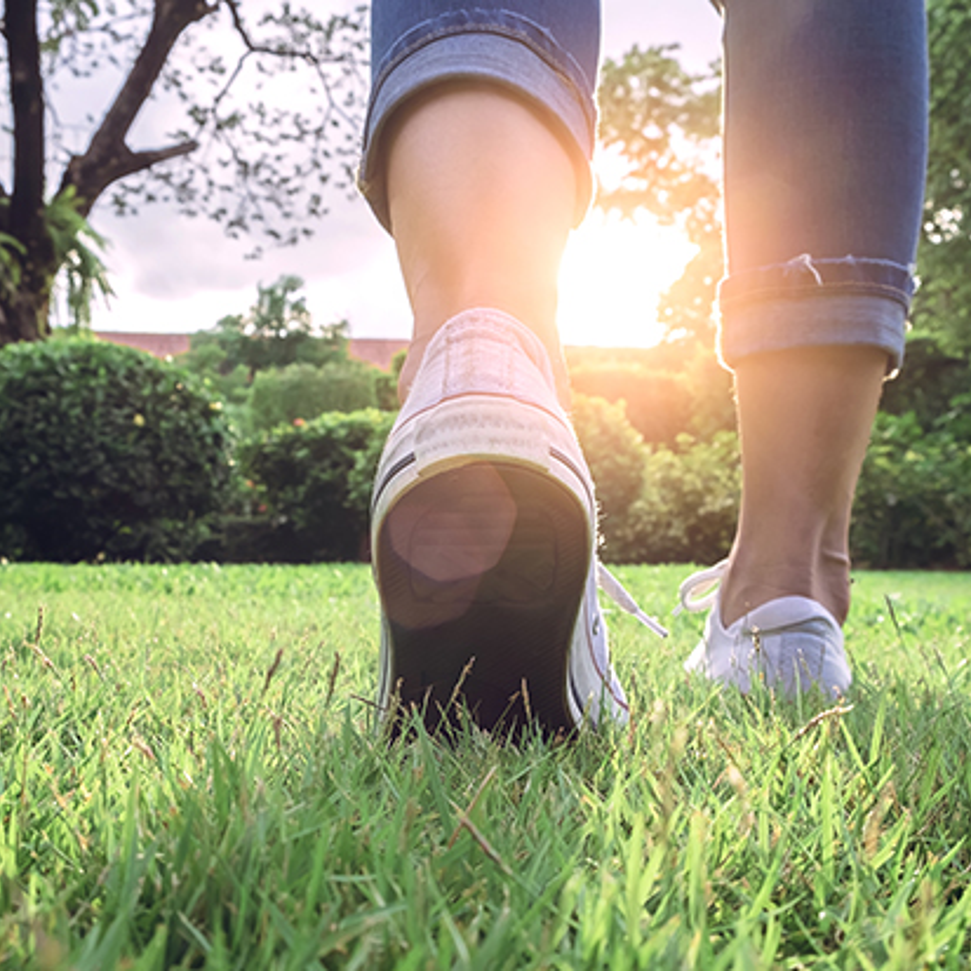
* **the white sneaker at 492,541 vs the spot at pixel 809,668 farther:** the spot at pixel 809,668
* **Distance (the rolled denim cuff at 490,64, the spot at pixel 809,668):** 0.44 m
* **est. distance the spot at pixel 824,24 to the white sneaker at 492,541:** 0.45 m
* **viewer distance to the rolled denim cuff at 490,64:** 0.66 m
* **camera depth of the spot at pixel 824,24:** 0.77 m
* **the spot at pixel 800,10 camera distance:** 0.78 m
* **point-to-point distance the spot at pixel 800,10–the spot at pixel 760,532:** 0.36 m
